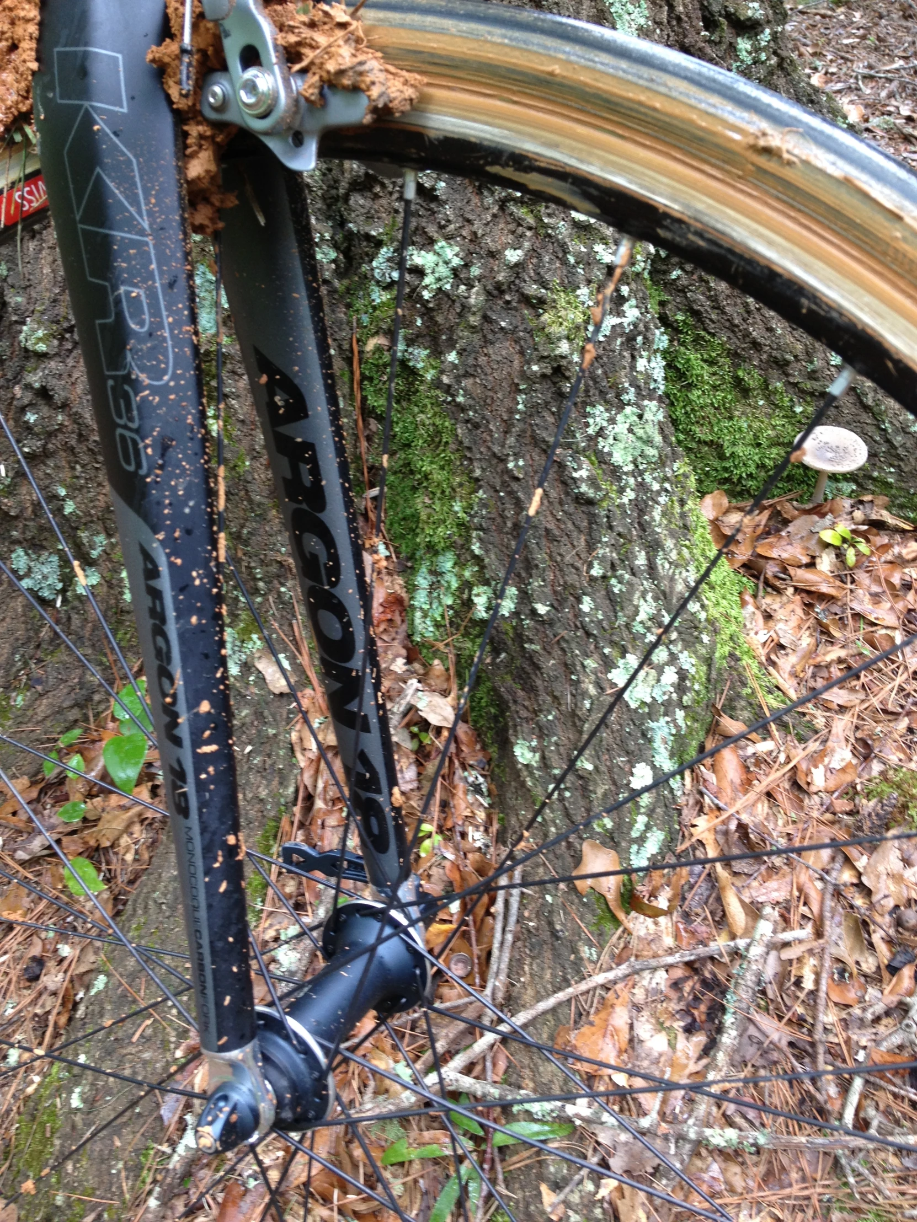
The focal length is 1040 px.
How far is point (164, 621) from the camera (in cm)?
36.9
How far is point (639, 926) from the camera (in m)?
0.560
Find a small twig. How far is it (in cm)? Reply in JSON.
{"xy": [577, 990], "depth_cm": 55.3}
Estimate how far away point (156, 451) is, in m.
0.362
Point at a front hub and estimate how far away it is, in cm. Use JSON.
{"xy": [339, 1005], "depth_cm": 41.0}
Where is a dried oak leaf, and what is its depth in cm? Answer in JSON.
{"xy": [604, 885], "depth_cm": 56.2}
